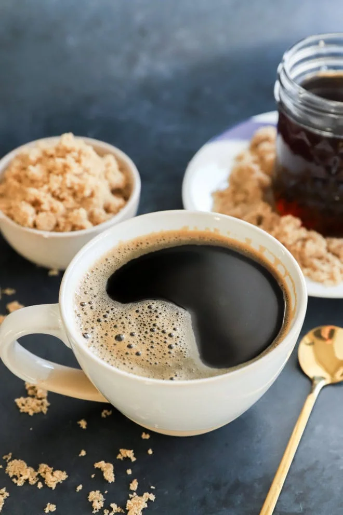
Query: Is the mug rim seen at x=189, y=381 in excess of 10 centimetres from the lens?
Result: Yes.
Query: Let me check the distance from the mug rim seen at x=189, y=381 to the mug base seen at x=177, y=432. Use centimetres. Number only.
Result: 5.4
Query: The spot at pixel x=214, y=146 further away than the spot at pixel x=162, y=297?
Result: Yes.
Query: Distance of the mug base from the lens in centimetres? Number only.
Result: 36.6
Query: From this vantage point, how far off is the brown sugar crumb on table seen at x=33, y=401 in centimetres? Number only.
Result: 39.3
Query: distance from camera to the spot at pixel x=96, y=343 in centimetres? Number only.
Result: 35.2
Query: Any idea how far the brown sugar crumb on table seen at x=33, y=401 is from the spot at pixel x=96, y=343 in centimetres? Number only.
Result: 5.8
